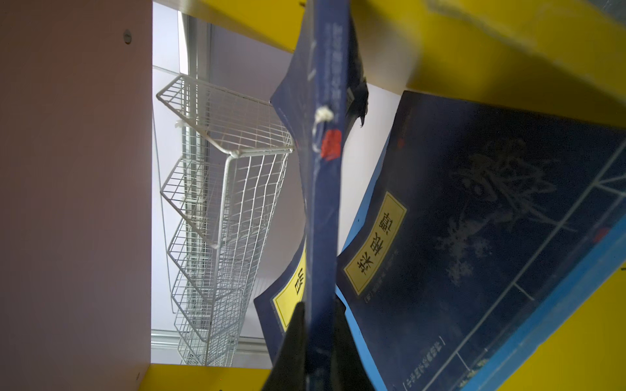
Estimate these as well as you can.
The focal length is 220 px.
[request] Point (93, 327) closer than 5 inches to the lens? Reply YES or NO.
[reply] NO
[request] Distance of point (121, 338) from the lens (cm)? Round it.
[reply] I'd say 26 centimeters.
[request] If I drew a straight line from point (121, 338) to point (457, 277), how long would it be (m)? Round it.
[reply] roughly 0.36 meters
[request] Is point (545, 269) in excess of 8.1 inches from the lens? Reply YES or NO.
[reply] NO
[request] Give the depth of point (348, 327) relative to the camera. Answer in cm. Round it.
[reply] Somewhere near 8 centimeters.
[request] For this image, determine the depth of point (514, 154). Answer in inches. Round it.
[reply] Somewhere near 4 inches.
